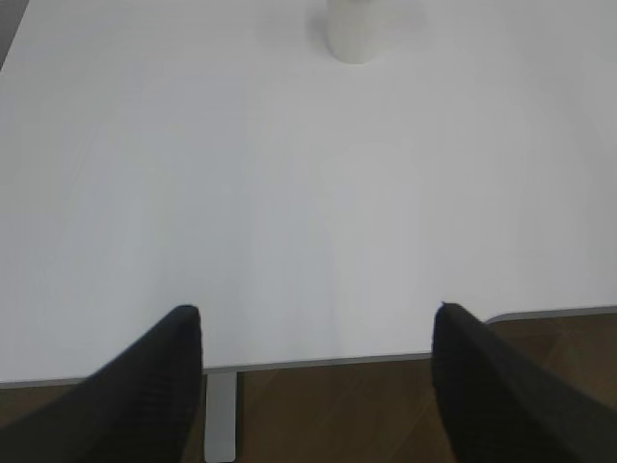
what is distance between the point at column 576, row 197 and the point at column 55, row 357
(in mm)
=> My estimate is 432 millimetres.
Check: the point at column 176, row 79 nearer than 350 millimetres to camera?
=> No
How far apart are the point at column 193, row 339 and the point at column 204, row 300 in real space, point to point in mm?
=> Approximately 265 millimetres.
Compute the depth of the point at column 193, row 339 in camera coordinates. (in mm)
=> Roughly 111 millimetres from the viewpoint.
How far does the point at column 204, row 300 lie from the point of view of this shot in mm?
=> 369 millimetres, roughly.
